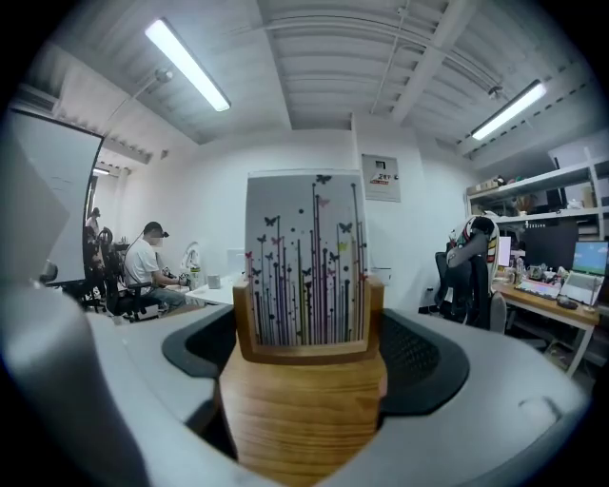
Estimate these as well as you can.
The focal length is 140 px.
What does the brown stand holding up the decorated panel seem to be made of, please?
It seems to be made of wood.

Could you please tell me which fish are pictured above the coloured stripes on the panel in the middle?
The panel actually shows butterflies above the stripes, not fish.

What's the straight distance from the spot at x=386, y=125 over to the card @ x=306, y=262? A rough figure will do.
About 252 centimeters

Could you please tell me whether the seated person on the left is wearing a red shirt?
No, the seated person is wearing a white shirt.

Please report the distance between the lens and the spot at x=386, y=125. A rough figure will do.
About 157 centimeters

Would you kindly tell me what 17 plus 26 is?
It is 43.

